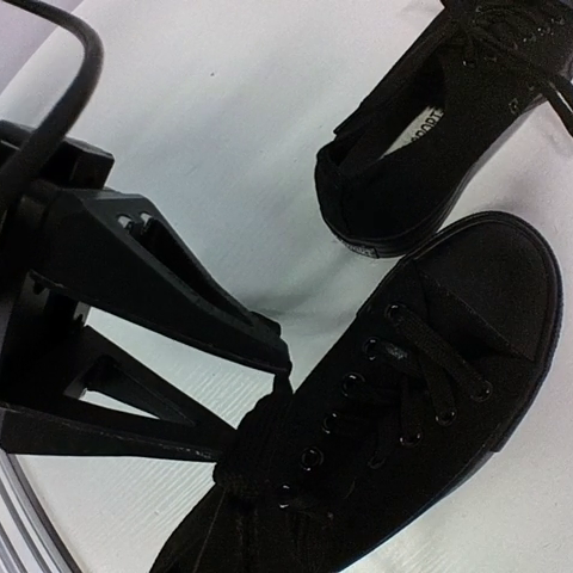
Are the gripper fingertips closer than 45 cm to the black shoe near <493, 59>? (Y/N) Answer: Y
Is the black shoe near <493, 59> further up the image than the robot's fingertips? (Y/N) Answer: Y
